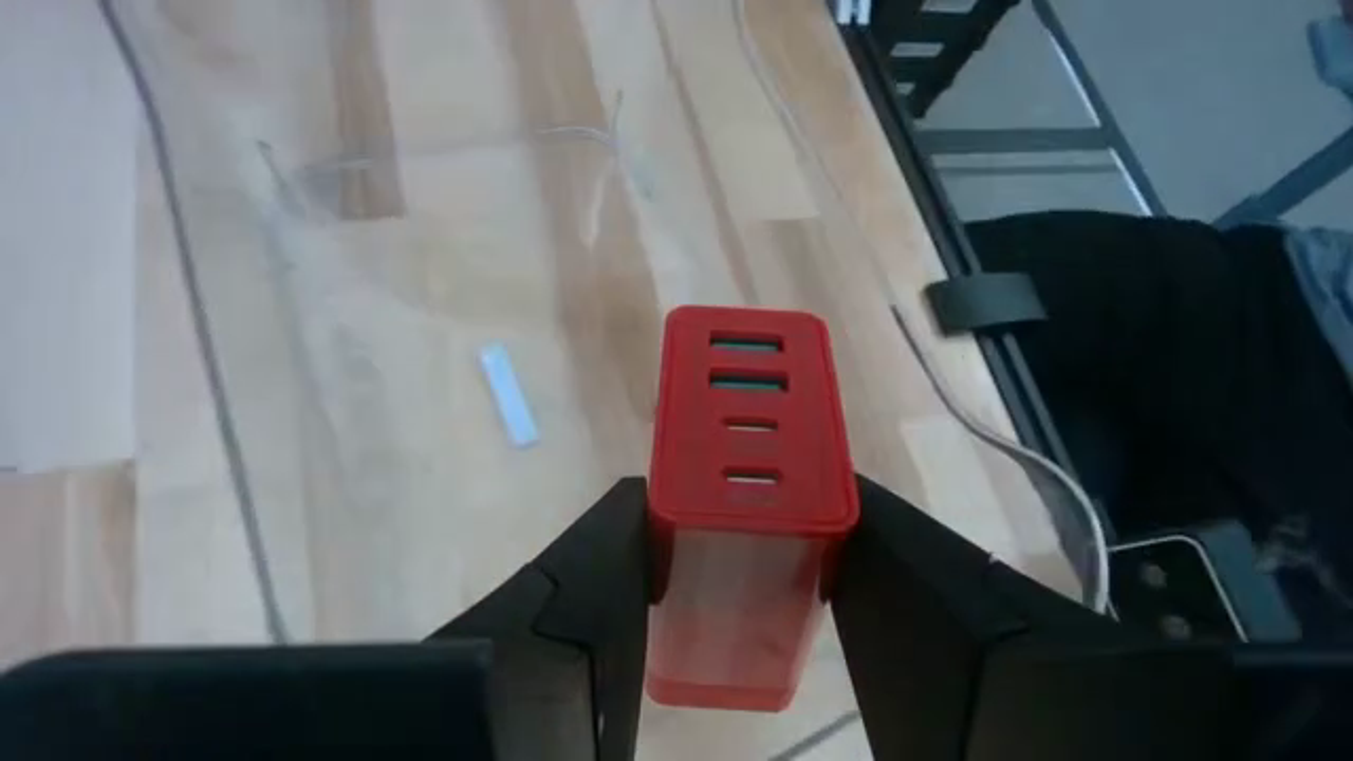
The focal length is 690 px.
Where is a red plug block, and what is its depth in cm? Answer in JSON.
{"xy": [753, 499], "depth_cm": 9.1}
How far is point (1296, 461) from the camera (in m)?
0.61
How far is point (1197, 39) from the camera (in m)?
2.07
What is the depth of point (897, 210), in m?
0.34
